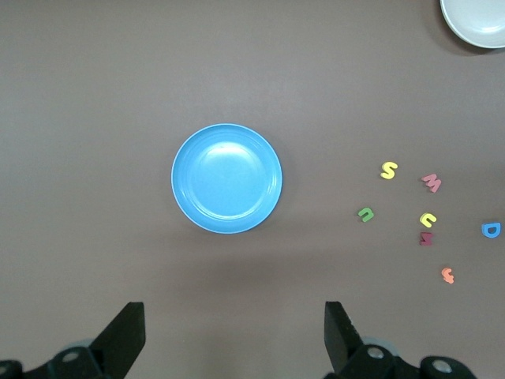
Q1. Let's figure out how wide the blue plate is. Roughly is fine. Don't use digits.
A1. twenty centimetres

